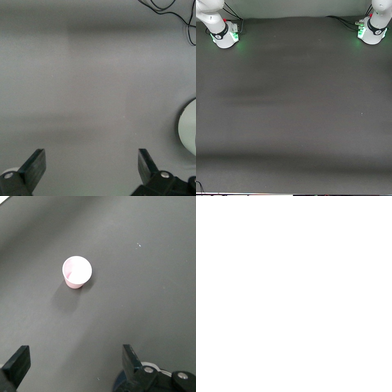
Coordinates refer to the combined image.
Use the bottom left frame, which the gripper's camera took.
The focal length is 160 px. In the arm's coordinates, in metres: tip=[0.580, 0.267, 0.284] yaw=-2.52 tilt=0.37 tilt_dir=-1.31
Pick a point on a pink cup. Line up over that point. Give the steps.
Pink cup: pixel (77, 272)
Where the gripper would land: (69, 344)
Gap right in the picture ≈ 0.018 m
Gap up in the picture ≈ 0.201 m
Picture right, in the arm's axes = (cos(yaw), sin(yaw)) = (cos(-2.52), sin(-2.52)) = (-0.813, -0.582)
Picture up, in the arm's axes = (-sin(yaw), cos(yaw)) = (0.582, -0.813)
Move = gap right × picture right + gap up × picture up = 0.018 × (-0.813, -0.582) + 0.201 × (0.582, -0.813) = (0.102, -0.174) m
New position = tip + move = (0.580, 0.267) + (0.102, -0.174) = (0.682, 0.093) m
Length of the move = √(0.102² + (-0.174)²) = 0.202 m
Lined up before moving (within 0.02 m)? 0.202 ≥ 0.02, so no
